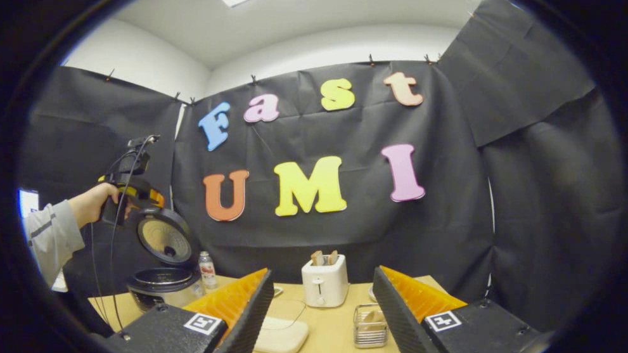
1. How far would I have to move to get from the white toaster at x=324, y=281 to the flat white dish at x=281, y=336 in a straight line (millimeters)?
241 mm
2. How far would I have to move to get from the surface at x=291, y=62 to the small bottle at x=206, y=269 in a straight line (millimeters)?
1610 mm
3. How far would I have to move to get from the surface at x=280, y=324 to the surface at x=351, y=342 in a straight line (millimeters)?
181 mm
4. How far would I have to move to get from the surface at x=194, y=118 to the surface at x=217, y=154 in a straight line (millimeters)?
506 mm
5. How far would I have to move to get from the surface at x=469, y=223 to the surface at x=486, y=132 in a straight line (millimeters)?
534 mm
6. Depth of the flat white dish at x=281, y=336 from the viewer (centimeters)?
31.1 cm
